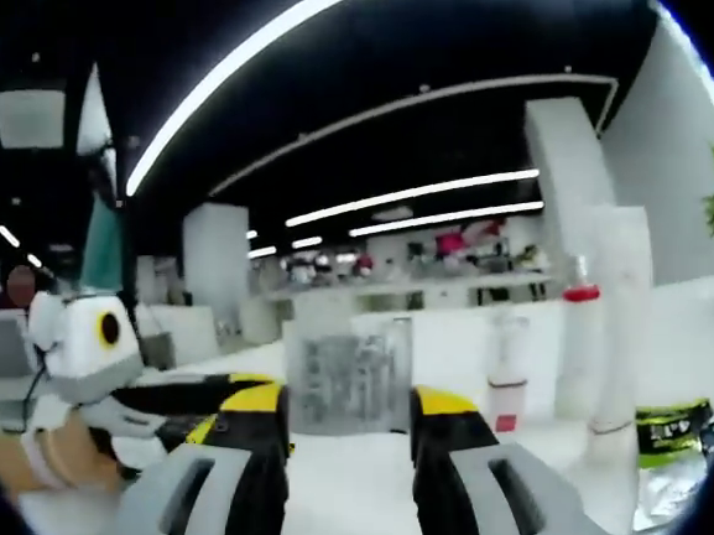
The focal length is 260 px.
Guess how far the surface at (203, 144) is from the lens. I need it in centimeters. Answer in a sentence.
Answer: From the lens, the surface at (203, 144) is about 295.2 centimeters away.
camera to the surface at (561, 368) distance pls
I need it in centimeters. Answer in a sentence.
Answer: From where the picture was taken, the surface at (561, 368) is about 19.1 centimeters away.
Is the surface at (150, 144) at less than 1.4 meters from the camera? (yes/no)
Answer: no
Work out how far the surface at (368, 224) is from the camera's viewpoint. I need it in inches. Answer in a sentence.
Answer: The camera sees the surface at (368, 224) at a depth of 196.6 inches.
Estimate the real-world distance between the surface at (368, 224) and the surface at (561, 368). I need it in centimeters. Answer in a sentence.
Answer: Measured in 3D, the distance from the surface at (368, 224) to the surface at (561, 368) is 488.9 centimeters.
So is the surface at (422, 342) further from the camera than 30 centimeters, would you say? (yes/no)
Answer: yes
